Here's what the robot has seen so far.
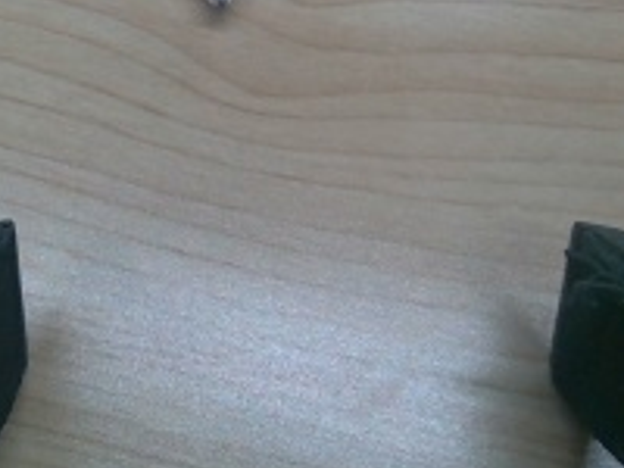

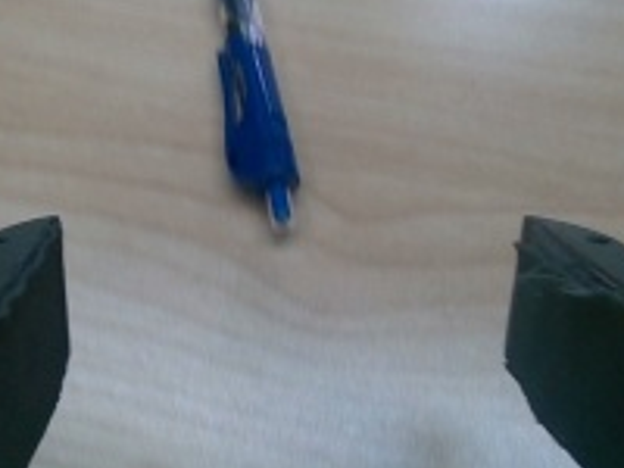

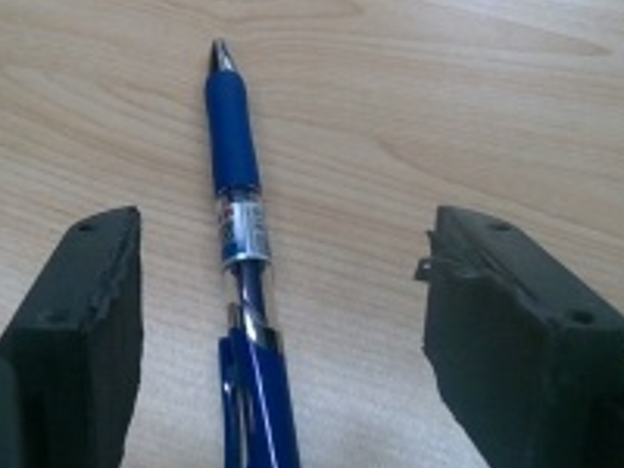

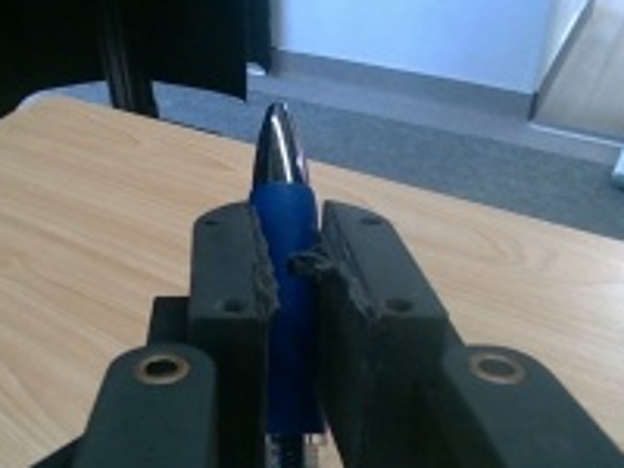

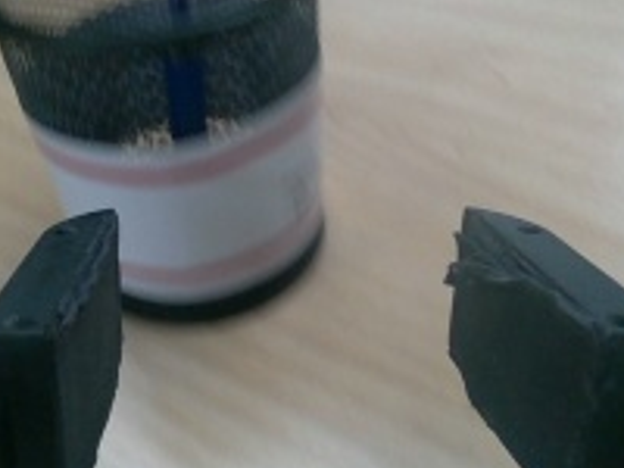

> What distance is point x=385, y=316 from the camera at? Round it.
0.20 m.
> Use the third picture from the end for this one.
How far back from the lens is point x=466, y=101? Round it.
0.20 m.
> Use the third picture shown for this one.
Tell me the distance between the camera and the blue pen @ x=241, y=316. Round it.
0.15 m.
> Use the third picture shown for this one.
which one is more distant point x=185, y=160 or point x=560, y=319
Point x=185, y=160.
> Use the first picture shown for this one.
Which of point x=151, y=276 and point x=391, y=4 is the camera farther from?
Point x=391, y=4.
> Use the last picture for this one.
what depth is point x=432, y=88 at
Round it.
0.28 m.
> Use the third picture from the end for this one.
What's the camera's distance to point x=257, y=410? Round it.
0.14 m.
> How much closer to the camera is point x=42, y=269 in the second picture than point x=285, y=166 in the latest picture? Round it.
0.09 m.
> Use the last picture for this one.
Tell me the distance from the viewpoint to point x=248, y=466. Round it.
0.17 m.
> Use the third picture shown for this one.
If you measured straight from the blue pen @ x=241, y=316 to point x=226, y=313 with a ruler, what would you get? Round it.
0.01 m.
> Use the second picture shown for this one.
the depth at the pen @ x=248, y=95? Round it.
0.17 m.
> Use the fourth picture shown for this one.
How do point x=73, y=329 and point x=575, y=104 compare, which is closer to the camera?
Point x=73, y=329.
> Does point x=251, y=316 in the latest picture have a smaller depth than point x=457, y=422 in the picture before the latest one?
No.
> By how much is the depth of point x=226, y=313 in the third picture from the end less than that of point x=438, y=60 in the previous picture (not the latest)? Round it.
1.72 m.
